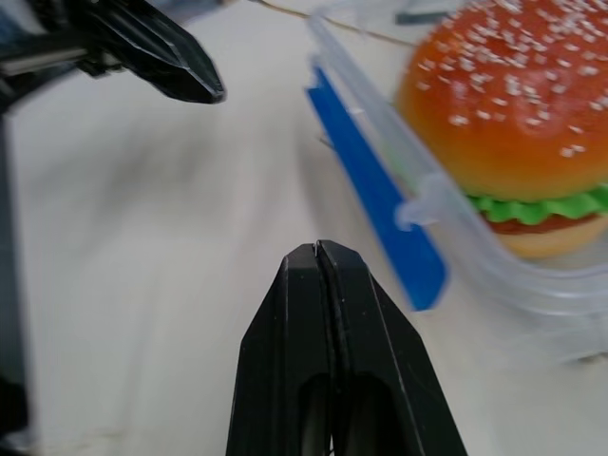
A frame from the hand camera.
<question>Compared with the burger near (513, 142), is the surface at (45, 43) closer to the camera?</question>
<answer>no</answer>
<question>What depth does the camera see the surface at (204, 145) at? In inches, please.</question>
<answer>13</answer>
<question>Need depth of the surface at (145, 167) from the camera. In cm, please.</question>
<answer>32</answer>
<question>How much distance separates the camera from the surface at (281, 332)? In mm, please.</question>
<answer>63</answer>
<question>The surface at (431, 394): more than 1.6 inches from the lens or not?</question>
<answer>yes</answer>
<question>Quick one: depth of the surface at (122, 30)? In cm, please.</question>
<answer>16</answer>
